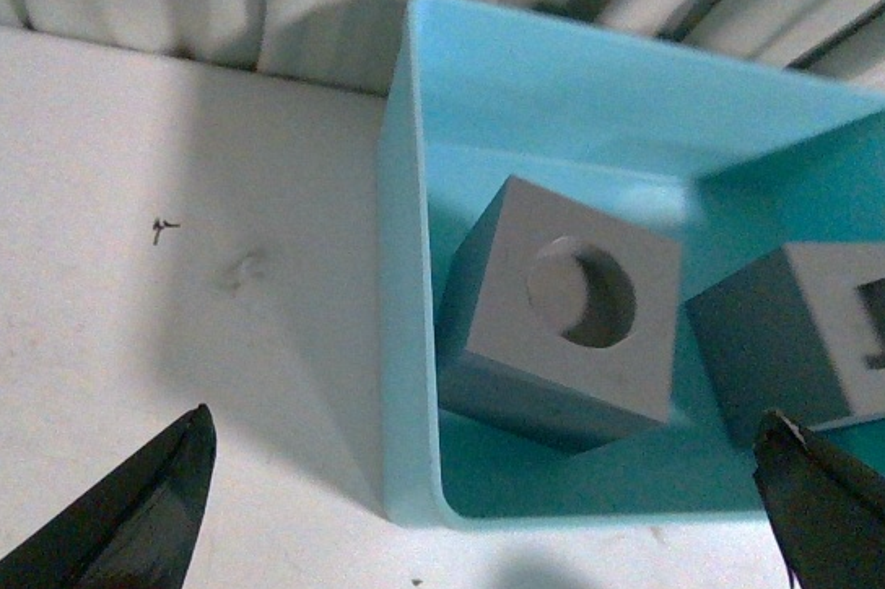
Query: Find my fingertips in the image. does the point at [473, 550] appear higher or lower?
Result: lower
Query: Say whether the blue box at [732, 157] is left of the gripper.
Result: no
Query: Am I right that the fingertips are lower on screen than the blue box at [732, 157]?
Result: yes
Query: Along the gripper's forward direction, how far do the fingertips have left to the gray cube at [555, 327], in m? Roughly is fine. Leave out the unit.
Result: 0.15
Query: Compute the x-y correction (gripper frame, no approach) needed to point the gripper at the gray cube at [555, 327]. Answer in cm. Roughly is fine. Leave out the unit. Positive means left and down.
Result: [-5, 8]
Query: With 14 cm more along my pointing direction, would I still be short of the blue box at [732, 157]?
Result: yes
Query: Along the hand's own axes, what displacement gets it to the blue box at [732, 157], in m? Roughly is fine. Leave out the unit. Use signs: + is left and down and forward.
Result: [-0.20, 0.07, 0.33]
